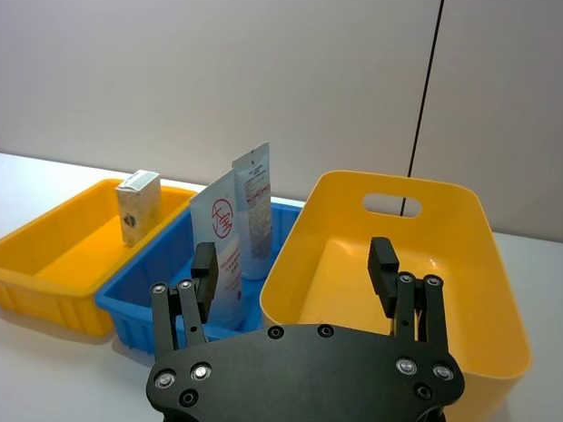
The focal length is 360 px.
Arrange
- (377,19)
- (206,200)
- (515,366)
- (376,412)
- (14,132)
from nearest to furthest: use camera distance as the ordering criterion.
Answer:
1. (376,412)
2. (515,366)
3. (206,200)
4. (377,19)
5. (14,132)

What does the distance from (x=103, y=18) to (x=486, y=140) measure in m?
0.654

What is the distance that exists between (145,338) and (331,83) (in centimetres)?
43.5

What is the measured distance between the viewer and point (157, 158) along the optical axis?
72.1 cm

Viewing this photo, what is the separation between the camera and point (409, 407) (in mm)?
94

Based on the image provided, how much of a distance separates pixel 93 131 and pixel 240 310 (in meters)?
0.570

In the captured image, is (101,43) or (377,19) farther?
(101,43)

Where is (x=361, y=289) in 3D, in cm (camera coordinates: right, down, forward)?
(9.7, 9.6, 43.4)

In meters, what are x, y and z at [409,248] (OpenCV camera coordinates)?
(0.171, 0.050, 0.479)

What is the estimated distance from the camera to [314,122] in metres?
0.589

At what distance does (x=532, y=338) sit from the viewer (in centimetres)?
39.4

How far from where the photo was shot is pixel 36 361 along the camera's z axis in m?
0.358

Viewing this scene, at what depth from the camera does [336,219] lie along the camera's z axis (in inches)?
19.30

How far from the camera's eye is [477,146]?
1.746 feet

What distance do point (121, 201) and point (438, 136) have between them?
1.520 ft

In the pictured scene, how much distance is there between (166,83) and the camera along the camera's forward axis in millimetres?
631

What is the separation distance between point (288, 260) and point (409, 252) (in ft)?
0.721

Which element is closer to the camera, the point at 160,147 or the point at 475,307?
the point at 475,307

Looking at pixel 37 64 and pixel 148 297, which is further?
pixel 37 64

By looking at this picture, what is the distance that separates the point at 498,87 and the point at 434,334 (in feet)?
1.570

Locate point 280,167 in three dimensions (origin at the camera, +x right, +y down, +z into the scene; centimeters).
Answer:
(-0.3, -7.9, 64.9)

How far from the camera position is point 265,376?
0.319 feet

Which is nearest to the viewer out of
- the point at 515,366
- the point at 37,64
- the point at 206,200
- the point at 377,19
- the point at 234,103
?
the point at 515,366
